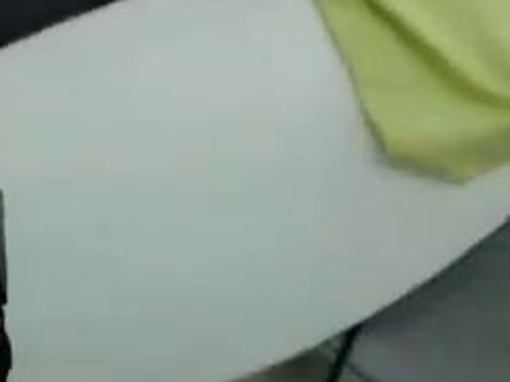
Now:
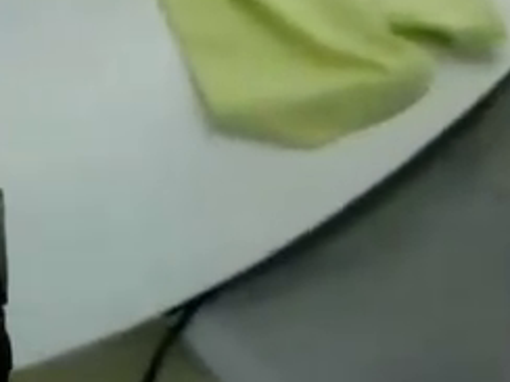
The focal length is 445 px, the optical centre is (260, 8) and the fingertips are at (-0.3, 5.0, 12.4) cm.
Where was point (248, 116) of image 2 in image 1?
[418, 153]
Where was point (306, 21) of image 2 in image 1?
[462, 61]
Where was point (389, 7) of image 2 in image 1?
out of view
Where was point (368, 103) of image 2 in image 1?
out of view
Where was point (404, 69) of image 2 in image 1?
out of view
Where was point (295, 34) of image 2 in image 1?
[453, 73]
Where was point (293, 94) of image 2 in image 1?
[452, 132]
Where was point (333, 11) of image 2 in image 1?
[484, 52]
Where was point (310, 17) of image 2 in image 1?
[465, 57]
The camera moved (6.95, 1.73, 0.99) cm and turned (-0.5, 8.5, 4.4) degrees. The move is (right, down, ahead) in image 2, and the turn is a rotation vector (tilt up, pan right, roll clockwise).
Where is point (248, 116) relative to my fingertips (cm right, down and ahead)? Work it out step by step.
Same point in image 1: (418, 153)
Lens distortion: too large to triangulate
Estimated depth ≈ 25.4 cm
Right of the camera = (x − centre x) × depth ÷ focal length = (248 − 260) × 25.4 ÷ 445 = -0.7 cm
Down from the camera = (y − centre y) × depth ÷ focal length = (116 − 8) × 25.4 ÷ 445 = 6.2 cm
Offset = (right, down, depth) − fingertips = (-0.7, 6.2, 25.4) − (-0.3, 5.0, 12.4) = (-0.4, 1.2, 13.0) cm
If I closed now, would that point be between the fingertips? no
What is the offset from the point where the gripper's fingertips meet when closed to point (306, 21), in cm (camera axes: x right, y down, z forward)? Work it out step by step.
Same point in image 1: (462, 61)
Lens distortion: too large to triangulate
Estimated depth ≈ 29.4 cm
Right of the camera = (x − centre x) × depth ÷ focal length = (306 − 260) × 29.4 ÷ 445 = 3.0 cm
Down from the camera = (y − centre y) × depth ÷ focal length = (21 − 8) × 29.4 ÷ 445 = 0.9 cm
Offset = (right, down, depth) − fingertips = (3.0, 0.9, 29.4) − (-0.3, 5.0, 12.4) = (3.3, -4.1, 17.0) cm
If I closed now, would that point be between the fingertips? no
